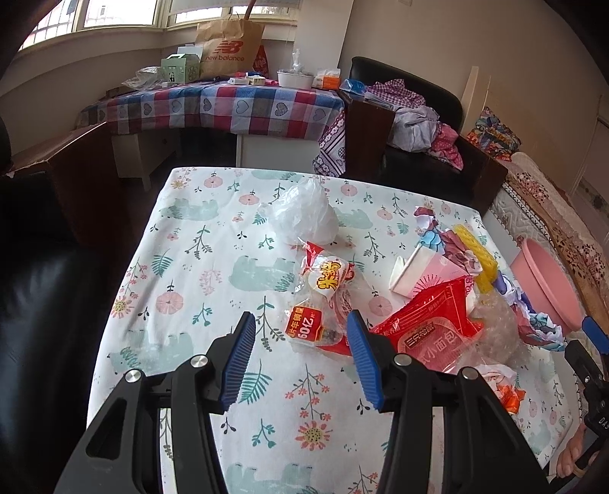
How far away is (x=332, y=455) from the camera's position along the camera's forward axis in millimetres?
108

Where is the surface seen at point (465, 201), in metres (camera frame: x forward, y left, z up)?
(0.958, -0.824, 0.289)

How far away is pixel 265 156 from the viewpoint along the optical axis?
3.115 ft

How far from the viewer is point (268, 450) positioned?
0.347 ft

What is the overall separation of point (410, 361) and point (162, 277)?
0.621 feet

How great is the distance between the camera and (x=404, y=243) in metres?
0.265

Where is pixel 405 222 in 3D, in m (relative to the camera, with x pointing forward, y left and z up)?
(0.297, -0.140, 0.050)

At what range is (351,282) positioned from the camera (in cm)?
21.1

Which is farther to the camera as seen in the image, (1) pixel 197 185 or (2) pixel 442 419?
(1) pixel 197 185

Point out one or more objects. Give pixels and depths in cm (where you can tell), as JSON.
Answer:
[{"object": "white plastic bag", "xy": [305, 213], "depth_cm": 20.0}, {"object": "red wrapper", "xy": [430, 327], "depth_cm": 16.7}, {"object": "clear snack bag", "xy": [324, 300]}]

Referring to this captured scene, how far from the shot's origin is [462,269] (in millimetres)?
187

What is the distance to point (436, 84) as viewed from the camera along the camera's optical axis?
108.2cm

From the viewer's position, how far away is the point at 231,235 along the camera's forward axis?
22.3cm

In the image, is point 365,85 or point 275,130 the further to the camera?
point 365,85

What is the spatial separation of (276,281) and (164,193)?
180 mm

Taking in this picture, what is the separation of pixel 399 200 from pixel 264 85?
856 mm

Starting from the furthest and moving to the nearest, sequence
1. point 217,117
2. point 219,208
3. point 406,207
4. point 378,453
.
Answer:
point 217,117, point 406,207, point 219,208, point 378,453

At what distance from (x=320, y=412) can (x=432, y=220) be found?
195 millimetres
